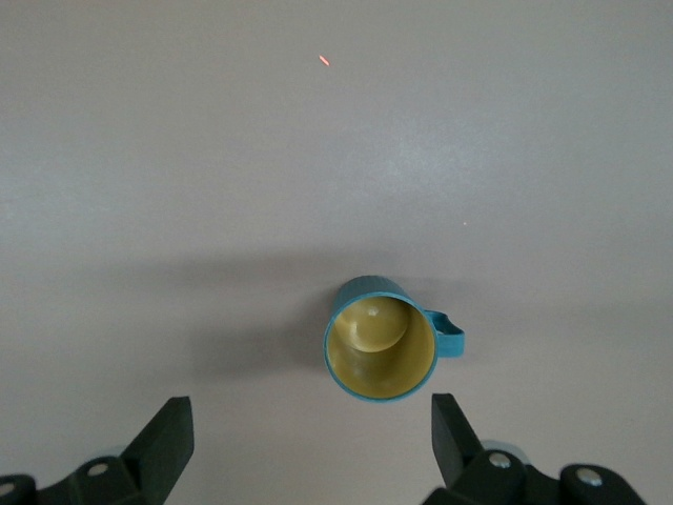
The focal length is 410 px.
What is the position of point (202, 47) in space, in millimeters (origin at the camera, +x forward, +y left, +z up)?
(356, 120, 182)

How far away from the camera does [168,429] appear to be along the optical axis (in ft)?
0.421

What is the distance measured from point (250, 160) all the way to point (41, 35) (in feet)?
0.704

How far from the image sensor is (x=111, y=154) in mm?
367

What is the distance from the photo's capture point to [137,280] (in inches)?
14.94

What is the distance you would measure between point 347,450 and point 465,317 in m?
0.172

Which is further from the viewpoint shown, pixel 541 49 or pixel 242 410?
pixel 242 410

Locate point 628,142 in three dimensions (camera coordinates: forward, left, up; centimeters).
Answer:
(35.5, -25.5, 9.8)

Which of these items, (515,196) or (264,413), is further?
(264,413)

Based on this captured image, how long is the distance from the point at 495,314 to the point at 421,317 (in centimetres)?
9.8

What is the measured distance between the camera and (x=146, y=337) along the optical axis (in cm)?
38.5

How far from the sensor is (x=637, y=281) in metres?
0.368

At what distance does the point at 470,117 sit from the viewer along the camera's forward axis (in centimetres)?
35.6

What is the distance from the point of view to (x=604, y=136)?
0.355 m

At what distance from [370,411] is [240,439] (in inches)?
5.11

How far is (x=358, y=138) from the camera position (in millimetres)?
361

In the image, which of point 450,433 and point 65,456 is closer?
point 450,433

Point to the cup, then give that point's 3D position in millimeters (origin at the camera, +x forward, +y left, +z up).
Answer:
[379,339], at (379, -37, -79)
